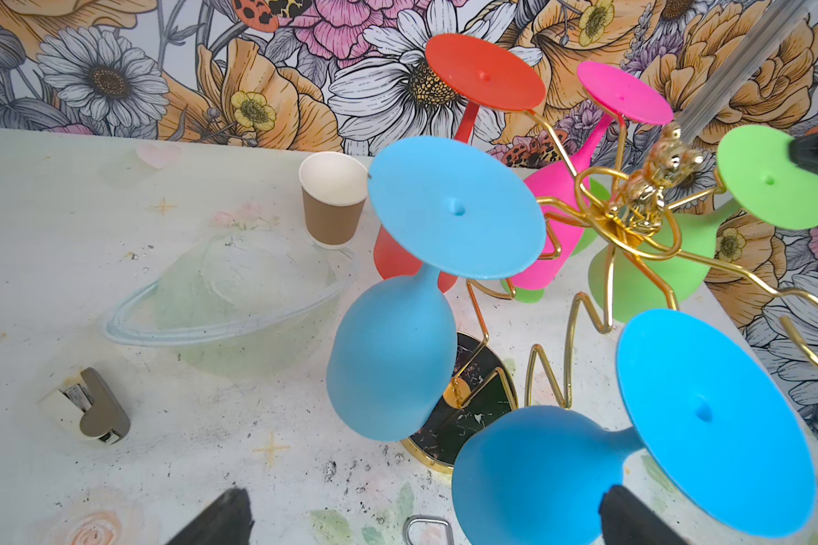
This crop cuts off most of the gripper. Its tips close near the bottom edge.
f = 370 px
Need to align with the paper cup at (332, 174): what's my horizontal and vertical correction? Measure in cm. Round it.

left by 11 centimetres, then up by 1 centimetre

Robot self-check: advance 21 centimetres in gripper direction; still short of the paper cup at (332, 174)? (yes/no)

yes

